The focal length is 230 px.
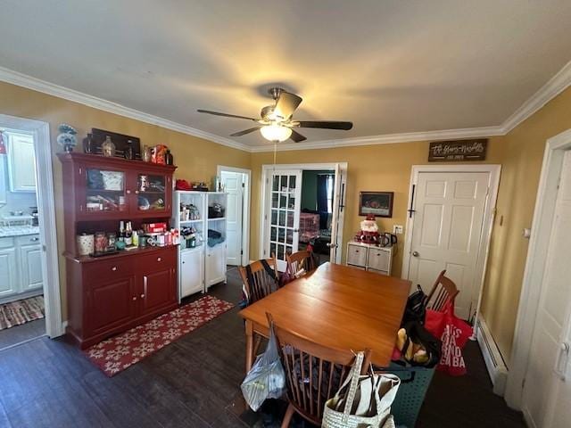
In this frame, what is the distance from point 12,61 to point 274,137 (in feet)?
6.69

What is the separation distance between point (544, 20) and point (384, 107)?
1210mm

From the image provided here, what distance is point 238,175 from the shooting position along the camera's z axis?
181 inches

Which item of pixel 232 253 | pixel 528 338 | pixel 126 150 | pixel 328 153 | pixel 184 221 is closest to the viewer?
pixel 528 338

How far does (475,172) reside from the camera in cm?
285

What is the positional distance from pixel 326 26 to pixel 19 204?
15.0 feet

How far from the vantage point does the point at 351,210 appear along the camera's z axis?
3676 mm

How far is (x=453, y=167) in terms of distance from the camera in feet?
9.63

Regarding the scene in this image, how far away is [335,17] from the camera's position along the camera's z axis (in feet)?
3.78

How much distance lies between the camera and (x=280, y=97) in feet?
5.58

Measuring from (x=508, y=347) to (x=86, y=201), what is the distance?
13.7 ft

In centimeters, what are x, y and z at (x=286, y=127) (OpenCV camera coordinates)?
(1, -77, 203)

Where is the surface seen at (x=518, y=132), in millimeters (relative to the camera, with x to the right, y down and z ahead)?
(2370, -829, 2326)

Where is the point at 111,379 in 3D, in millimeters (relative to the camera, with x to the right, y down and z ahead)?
(-1419, 1353, 1872)

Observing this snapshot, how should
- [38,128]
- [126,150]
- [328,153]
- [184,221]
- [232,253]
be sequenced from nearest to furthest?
[38,128], [126,150], [184,221], [328,153], [232,253]

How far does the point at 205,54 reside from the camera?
152 centimetres

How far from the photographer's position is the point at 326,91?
1988 mm

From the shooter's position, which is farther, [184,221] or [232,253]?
[232,253]

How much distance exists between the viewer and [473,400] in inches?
72.9

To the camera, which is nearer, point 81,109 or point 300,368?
point 300,368

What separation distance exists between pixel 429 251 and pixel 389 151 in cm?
152

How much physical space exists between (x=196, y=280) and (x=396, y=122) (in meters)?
3.39

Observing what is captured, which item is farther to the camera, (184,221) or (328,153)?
(328,153)
